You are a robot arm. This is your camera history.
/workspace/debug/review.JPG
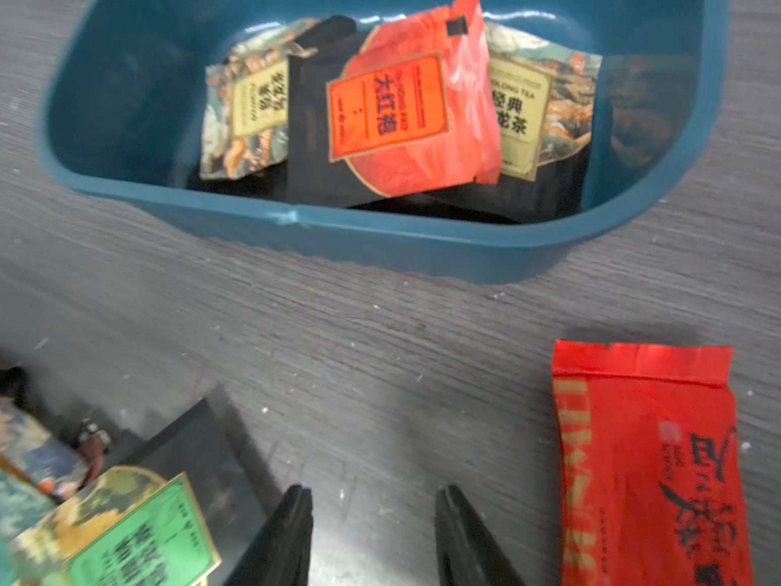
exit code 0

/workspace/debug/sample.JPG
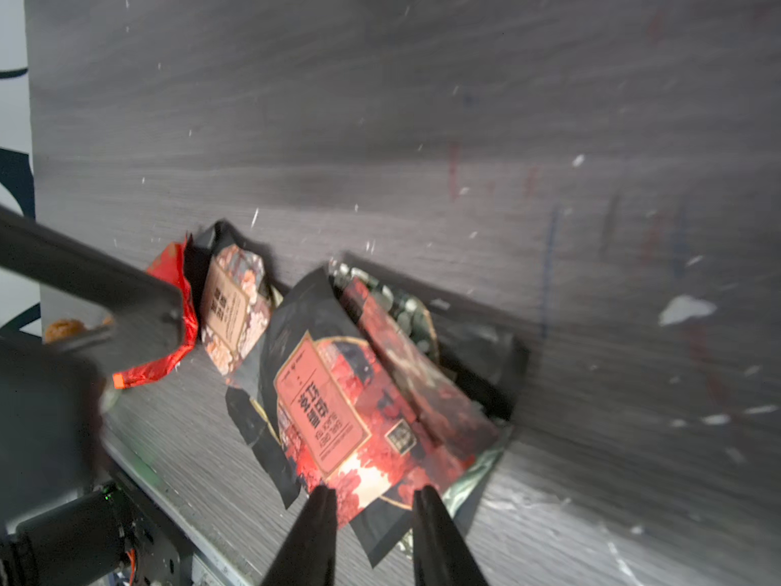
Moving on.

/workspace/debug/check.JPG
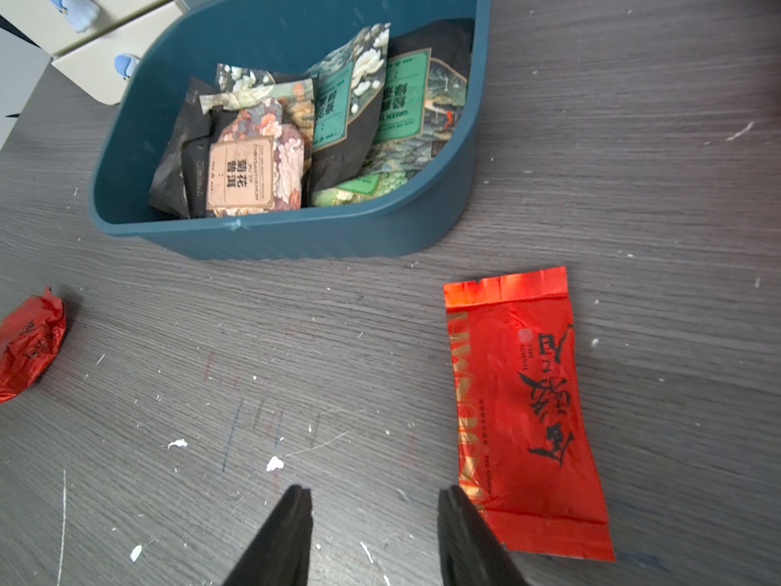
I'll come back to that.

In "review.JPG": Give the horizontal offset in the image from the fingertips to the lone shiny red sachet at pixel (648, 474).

86 mm right or so.

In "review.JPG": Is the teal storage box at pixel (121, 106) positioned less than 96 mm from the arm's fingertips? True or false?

False

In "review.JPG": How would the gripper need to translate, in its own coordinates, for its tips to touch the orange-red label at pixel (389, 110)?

That's 2 mm right, 92 mm up and 83 mm forward.

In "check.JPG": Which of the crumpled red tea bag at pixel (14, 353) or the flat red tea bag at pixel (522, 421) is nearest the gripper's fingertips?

That's the flat red tea bag.

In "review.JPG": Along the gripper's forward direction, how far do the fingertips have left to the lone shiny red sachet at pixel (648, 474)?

About 14 mm, forward only.

